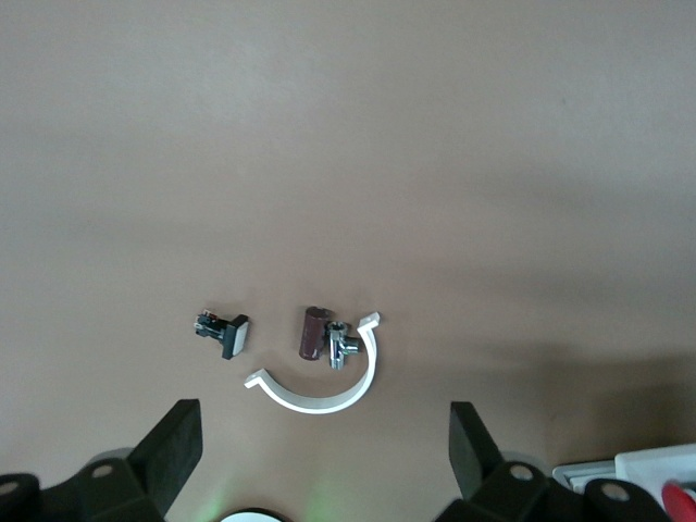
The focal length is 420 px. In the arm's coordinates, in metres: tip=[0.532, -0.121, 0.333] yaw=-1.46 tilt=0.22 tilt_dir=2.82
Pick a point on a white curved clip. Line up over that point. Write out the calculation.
White curved clip: at (306, 405)
Where the gripper would land: (369, 236)
Gap right in the picture ≈ -0.085 m
Gap up in the picture ≈ -0.229 m
Picture right, in the arm's axes = (cos(yaw), sin(yaw)) = (cos(-1.46), sin(-1.46)) = (0.111, -0.994)
Picture up, in the arm's axes = (-sin(yaw), cos(yaw)) = (0.994, 0.111)
Move = gap right × picture right + gap up × picture up = -0.085 × (0.111, -0.994) + (-0.229) × (0.994, 0.111) = (-0.237, 0.059) m
Goal = tip + move = (0.532, -0.121) + (-0.237, 0.059) = (0.295, -0.062) m
Distance to move = √((-0.237)² + 0.059²) = 0.244 m
Lined up to begin with (within 0.02 m)? 0.244 ≥ 0.02, so no
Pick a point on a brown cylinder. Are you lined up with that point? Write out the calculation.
Brown cylinder: at (315, 315)
Where the gripper would land: (369, 236)
Gap right in the picture ≈ -0.064 m
Gap up in the picture ≈ -0.095 m
Picture right, in the arm's axes = (cos(yaw), sin(yaw)) = (cos(-1.46), sin(-1.46)) = (0.111, -0.994)
Picture up, in the arm's axes = (-sin(yaw), cos(yaw)) = (0.994, 0.111)
Move = gap right × picture right + gap up × picture up = -0.064 × (0.111, -0.994) + (-0.095) × (0.994, 0.111) = (-0.102, 0.053) m
Goal = tip + move = (0.532, -0.121) + (-0.102, 0.053) = (0.430, -0.068) m
Distance to move = √((-0.102)² + 0.053²) = 0.115 m
Lined up (within 0.02 m)? 0.115 ≥ 0.02, so no
